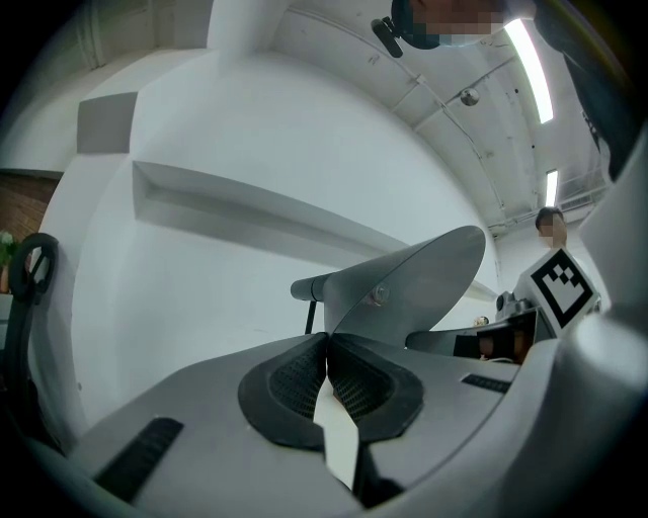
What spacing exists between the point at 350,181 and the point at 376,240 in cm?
29.9

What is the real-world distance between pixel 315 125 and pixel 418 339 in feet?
2.91

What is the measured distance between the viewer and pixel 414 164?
1.00 m

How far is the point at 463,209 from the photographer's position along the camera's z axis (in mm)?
1418

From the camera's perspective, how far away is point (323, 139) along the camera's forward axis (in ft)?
1.98

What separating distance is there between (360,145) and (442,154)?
177.3cm

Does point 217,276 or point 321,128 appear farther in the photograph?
point 321,128

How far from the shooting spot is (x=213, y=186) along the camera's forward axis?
430 mm

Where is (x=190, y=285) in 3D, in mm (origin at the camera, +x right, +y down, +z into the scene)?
(-453, 91, 419)

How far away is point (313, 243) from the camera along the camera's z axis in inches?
26.17

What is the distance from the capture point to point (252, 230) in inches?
22.08

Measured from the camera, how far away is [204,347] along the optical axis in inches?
15.33

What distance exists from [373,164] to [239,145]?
2.105 feet

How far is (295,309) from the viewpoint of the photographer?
565mm

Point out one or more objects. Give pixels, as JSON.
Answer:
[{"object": "shade", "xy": [415, 279]}]

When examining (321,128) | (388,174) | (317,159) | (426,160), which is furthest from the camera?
(426,160)

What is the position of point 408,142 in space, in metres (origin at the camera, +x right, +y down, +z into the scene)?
(0.782, -1.090, 1.111)

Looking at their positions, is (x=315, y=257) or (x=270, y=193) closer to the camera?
(x=270, y=193)
